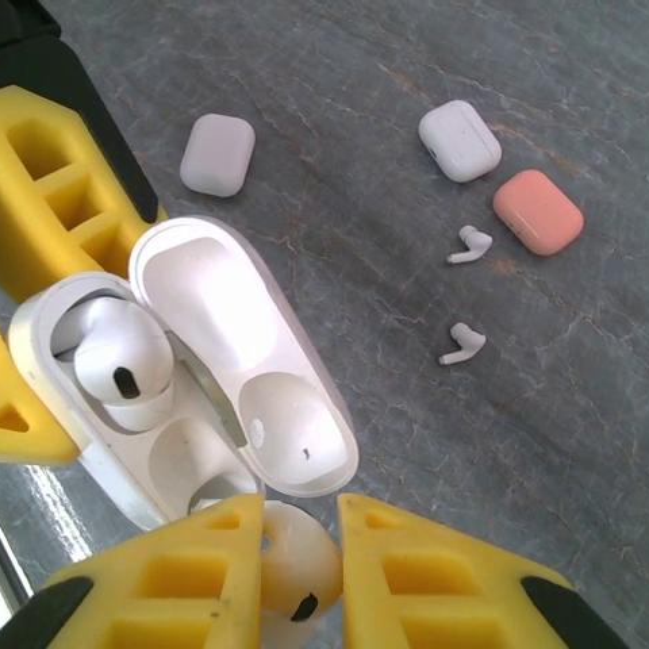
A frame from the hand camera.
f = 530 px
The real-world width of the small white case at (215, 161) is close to 4.3cm.
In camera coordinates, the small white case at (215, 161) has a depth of 35.9cm.
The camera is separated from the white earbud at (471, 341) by 34.0cm.
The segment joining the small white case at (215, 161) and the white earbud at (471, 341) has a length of 20.8cm.
